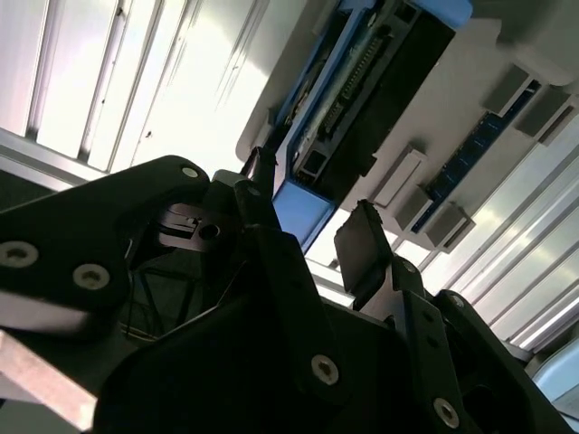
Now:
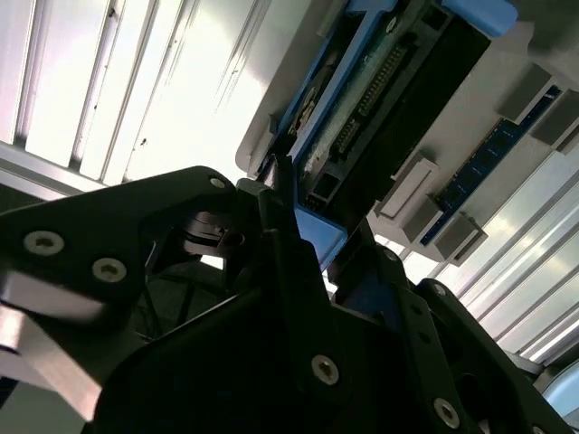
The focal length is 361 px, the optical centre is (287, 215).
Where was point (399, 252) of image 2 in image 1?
[392, 242]
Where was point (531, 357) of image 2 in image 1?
[521, 344]
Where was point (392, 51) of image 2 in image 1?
[371, 42]
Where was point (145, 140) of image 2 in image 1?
[150, 133]
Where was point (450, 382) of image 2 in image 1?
on the gripper
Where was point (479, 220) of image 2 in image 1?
[468, 209]
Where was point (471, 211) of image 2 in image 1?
[460, 200]
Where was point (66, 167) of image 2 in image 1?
[75, 159]
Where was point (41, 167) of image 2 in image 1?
[51, 158]
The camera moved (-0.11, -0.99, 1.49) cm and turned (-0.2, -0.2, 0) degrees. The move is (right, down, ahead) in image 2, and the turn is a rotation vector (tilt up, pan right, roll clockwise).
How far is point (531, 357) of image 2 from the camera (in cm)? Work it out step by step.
Match in image 1: (521, 344)
Lens distortion: small
Corrected for the turn = (521, 344) rotated by (0.2, 0.2, 0) degrees = (523, 343)
Parallax in y = 343 - 357 = -14 px
Pixels from centre = 343 - 215 = 128 px
Depth = (focal length · move down - pixels from centre · move ahead) / parallax = (361 · (-0.99) - 128 · 1.49) / (-14) = (-357.39 - 190.72) / (-14) = -548.11 / (-14) = 39.2 cm
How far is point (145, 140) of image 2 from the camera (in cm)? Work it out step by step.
Match in image 1: (150, 133)
Lens distortion: small
Corrected for the turn = (150, 133) rotated by (0.2, 0.2, 0) degrees = (151, 132)
Parallax in y = 132 - 140 = -8 px, too small to triangulate
Depth ≈ 26.7 cm
